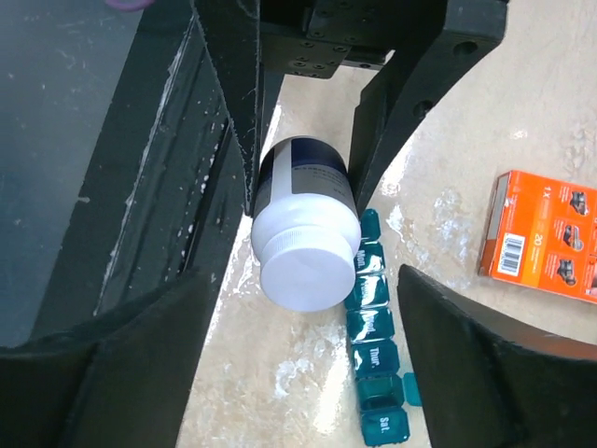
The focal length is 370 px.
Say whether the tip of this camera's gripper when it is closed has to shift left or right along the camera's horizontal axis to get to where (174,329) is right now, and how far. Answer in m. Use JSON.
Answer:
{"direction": "left", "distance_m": 0.037}

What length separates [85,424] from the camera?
0.067 meters

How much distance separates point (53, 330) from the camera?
0.330 meters

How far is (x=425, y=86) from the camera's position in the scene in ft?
0.459

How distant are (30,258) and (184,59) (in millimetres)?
235

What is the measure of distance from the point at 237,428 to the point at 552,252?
32.2cm

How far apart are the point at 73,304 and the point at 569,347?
0.375 meters

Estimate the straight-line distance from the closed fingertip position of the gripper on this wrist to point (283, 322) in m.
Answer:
0.201

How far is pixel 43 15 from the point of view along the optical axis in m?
0.354

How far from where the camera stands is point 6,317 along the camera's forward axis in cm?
33.0

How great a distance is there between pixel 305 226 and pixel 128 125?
0.278m

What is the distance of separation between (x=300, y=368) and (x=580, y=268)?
10.33 inches

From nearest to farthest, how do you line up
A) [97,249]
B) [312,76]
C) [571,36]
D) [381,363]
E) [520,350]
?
[520,350] < [312,76] < [381,363] < [97,249] < [571,36]

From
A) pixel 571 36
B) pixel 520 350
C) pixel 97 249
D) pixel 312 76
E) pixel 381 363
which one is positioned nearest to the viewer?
pixel 520 350

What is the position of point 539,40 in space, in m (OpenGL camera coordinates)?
(0.232, 0.188, -0.360)

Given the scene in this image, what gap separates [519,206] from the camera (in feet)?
1.055

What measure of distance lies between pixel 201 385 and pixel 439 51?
0.324 meters

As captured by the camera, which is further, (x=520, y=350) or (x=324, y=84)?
(x=324, y=84)

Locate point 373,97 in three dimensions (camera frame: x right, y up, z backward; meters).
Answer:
(0.032, 0.063, -0.175)

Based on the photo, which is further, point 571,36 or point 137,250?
point 571,36

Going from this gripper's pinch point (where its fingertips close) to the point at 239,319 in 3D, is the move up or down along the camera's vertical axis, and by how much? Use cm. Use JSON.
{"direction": "down", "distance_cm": 6.5}

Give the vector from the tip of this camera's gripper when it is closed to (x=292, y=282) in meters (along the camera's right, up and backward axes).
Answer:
(-0.004, -0.003, 0.002)

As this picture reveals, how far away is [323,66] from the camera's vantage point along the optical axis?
0.184 metres

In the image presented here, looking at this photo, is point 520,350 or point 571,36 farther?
point 571,36

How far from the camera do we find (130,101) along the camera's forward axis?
1.138 ft

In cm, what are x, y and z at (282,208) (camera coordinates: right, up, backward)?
(-1.0, 0.9, -15.2)

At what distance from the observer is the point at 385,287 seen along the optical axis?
317mm
